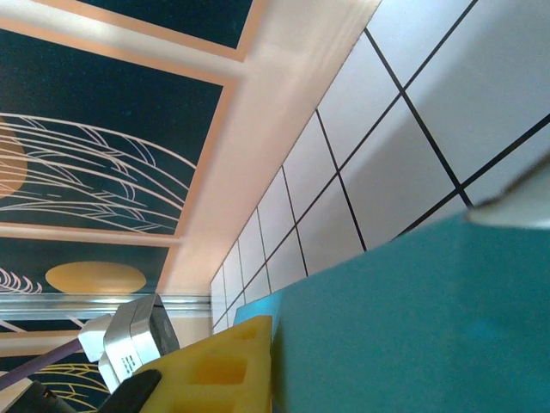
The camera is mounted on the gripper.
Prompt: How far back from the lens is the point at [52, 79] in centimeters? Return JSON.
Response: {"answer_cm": 32.1}

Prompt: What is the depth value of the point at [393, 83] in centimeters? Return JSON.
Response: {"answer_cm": 28.2}

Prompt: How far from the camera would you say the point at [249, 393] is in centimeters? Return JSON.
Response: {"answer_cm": 5.7}

